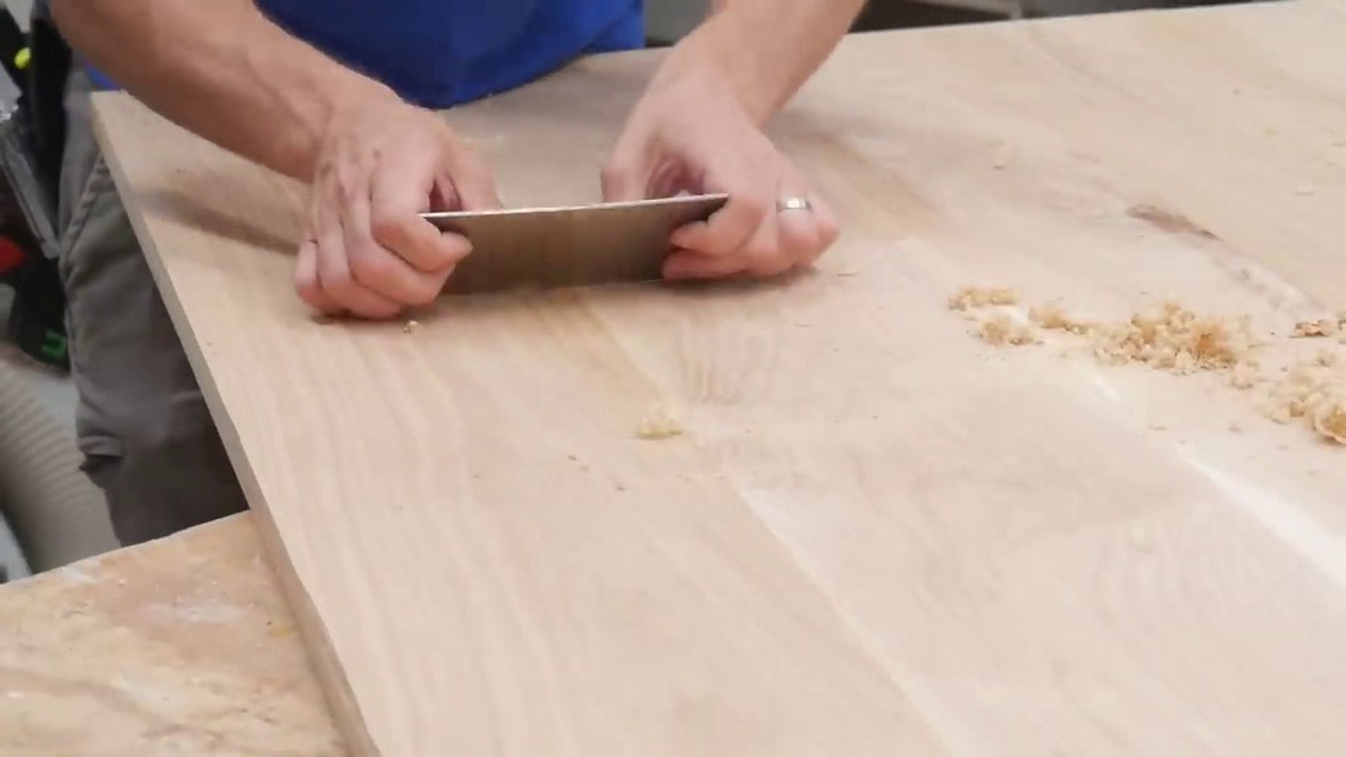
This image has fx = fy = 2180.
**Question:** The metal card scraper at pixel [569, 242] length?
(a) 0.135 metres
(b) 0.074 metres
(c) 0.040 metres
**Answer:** a

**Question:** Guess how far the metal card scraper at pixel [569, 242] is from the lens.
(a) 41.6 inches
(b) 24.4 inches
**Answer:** a

